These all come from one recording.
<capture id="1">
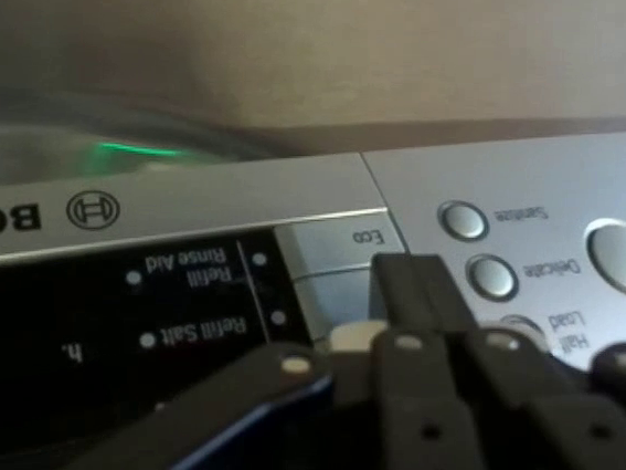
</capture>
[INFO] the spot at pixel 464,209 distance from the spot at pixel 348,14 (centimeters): 10.0
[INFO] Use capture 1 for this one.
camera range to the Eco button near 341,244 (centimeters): 18.9
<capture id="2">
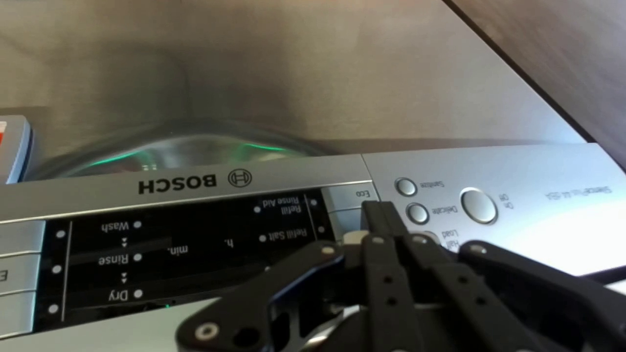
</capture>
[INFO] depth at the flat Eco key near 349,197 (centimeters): 18.5
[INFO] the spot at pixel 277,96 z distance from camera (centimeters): 24.3
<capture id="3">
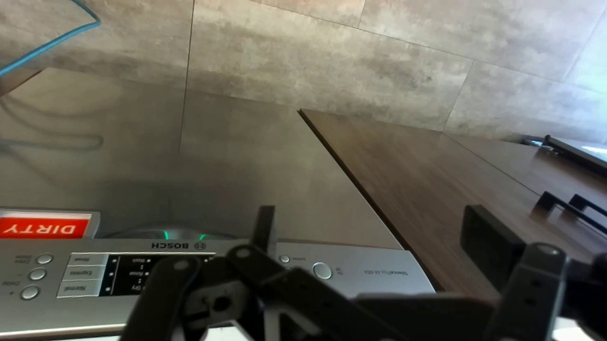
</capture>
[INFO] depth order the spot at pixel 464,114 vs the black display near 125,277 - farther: spot at pixel 464,114
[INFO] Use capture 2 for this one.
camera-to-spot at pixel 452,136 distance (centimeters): 24.9
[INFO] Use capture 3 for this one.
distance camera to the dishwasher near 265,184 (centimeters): 53.0
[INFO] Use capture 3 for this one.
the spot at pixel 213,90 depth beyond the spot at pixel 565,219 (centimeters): 25.8
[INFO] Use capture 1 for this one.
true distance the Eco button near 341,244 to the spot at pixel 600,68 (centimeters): 14.1
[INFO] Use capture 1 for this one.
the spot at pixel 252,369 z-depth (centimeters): 11.9
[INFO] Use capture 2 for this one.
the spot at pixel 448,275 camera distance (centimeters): 9.9
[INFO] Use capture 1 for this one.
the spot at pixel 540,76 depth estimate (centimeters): 27.0
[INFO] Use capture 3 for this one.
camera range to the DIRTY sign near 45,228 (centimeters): 33.7
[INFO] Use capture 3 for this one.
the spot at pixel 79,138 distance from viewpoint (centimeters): 51.6
